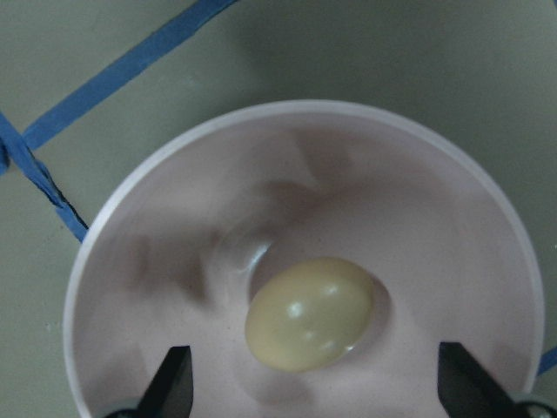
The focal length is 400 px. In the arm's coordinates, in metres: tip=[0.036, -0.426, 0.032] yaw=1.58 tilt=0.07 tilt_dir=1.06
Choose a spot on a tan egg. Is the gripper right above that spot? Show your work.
Tan egg: at (311, 313)
Going straight down, the gripper lands at: (311, 352)
Gap right in the picture ≈ 0.000 m
Gap up in the picture ≈ 0.016 m
Picture right, in the arm's axes = (cos(yaw), sin(yaw)) = (cos(1.58), sin(1.58)) = (-0.009, 1.000)
Picture up, in the arm's axes = (-sin(yaw), cos(yaw)) = (-1.000, -0.009)
Move = gap right * picture right + gap up * picture up = 0.000 * (-0.009, 1.000) + 0.016 * (-1.000, -0.009) = (-0.016, 0.000) m
New position = tip + move = (0.036, -0.426) + (-0.016, 0.000) = (0.020, -0.426) m
Distance to move = sqrt((-0.016)^2 + 0.000^2) = 0.016 m
Lined up (within 0.02 m)? 0.016 < 0.02, so yes
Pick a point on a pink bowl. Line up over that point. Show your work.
Pink bowl: at (173, 218)
Going straight down, the gripper lands at: (311, 352)
Gap right in the picture ≈ -0.050 m
Gap up in the picture ≈ 0.056 m
Picture right, in the arm's axes = (cos(yaw), sin(yaw)) = (cos(1.58), sin(1.58)) = (-0.009, 1.000)
Picture up, in the arm's axes = (-sin(yaw), cos(yaw)) = (-1.000, -0.009)
Move = gap right * picture right + gap up * picture up = -0.050 * (-0.009, 1.000) + 0.056 * (-1.000, -0.009) = (-0.056, -0.051) m
New position = tip + move = (0.036, -0.426) + (-0.056, -0.051) = (-0.020, -0.477) m
Distance to move = sqrt((-0.056)^2 + (-0.051)^2) = 0.076 m
Lined up before moving (within 0.02 m)? 0.076 >= 0.02, so no
